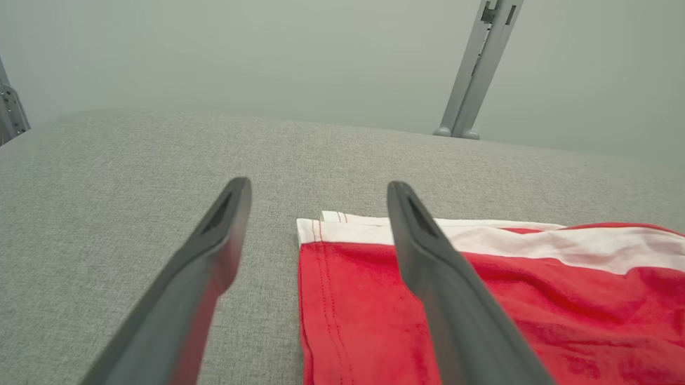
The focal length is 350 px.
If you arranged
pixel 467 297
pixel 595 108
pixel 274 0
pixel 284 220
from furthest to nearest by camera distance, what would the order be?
pixel 595 108
pixel 274 0
pixel 284 220
pixel 467 297

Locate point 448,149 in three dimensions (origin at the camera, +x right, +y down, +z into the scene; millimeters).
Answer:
(121, -50, 407)

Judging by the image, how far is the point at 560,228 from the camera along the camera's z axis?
0.275 meters

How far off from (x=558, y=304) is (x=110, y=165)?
1.190ft

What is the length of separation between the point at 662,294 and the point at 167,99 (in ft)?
2.520

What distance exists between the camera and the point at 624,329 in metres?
0.220

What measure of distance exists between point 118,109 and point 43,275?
0.264 meters

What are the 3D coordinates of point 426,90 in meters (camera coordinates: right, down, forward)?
(0.168, -0.208, 0.697)

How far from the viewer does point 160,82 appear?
0.649m

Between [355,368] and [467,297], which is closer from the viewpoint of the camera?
[467,297]

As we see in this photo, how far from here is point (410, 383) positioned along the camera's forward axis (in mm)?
194

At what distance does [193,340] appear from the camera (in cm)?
6.6

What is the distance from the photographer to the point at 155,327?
0.194 ft

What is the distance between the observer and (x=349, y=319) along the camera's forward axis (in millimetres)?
203

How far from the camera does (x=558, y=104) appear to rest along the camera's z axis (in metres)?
0.728

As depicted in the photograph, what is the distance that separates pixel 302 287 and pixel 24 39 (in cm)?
78.3

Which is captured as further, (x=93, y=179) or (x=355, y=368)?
(x=93, y=179)

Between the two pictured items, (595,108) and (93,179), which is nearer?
(93,179)

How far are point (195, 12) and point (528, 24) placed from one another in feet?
2.003

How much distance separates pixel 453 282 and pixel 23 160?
0.386m

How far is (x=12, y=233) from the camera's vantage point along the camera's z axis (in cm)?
21.7

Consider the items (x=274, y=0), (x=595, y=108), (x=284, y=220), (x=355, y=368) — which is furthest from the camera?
(x=595, y=108)

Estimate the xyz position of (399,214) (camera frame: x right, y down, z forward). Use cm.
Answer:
(1.5, 0.6, 9.5)
